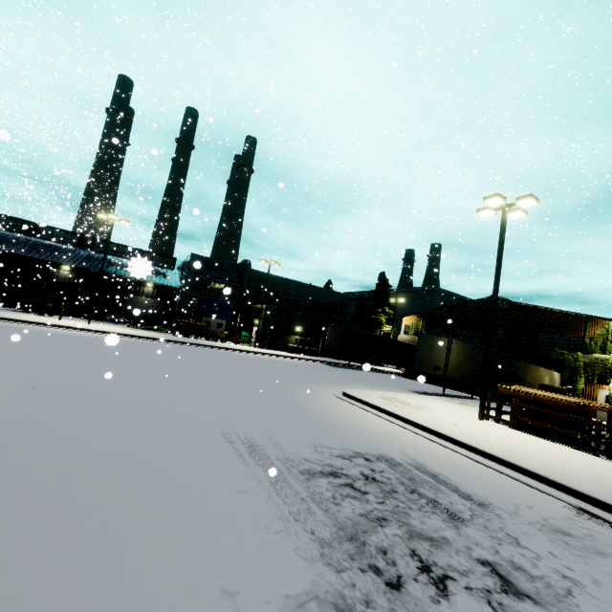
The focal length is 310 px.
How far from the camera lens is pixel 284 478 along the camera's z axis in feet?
17.9

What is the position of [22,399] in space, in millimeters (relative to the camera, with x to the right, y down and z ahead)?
(-6595, 2169, 7117)

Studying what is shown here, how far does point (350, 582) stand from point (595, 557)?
4238 mm

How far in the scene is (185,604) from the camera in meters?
2.76

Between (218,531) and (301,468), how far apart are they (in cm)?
249

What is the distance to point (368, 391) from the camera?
1585 centimetres

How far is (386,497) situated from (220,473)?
2952mm

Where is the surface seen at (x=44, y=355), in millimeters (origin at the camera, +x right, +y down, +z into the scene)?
(-10550, 1987, 12344)

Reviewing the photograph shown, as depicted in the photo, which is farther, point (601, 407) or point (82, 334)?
point (82, 334)

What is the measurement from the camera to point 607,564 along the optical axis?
455cm

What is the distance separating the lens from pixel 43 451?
4949 mm

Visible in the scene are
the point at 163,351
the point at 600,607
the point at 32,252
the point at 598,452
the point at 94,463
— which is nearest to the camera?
the point at 600,607

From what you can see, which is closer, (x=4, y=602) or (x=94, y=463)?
(x=4, y=602)

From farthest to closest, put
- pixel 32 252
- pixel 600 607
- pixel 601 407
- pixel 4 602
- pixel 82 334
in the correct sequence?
pixel 32 252
pixel 82 334
pixel 601 407
pixel 600 607
pixel 4 602

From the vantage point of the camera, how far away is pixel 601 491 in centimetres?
696

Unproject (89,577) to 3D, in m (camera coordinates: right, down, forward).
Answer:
(-2.03, 2.54, 2.87)

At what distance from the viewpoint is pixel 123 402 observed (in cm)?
819

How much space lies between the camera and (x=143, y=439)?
607 cm

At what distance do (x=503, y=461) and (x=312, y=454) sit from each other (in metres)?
5.32

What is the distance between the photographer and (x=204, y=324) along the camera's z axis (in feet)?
106

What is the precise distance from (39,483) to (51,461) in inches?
26.5

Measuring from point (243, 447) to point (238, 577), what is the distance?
3.49 m

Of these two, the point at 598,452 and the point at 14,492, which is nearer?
the point at 14,492
